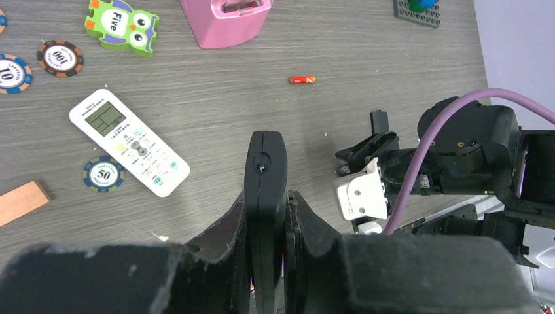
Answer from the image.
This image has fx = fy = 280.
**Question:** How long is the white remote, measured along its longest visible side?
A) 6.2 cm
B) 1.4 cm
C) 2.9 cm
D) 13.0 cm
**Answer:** D

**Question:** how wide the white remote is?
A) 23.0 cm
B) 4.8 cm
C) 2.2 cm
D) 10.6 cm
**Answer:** B

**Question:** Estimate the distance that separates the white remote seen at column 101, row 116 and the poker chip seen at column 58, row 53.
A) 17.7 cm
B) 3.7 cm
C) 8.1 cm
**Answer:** C

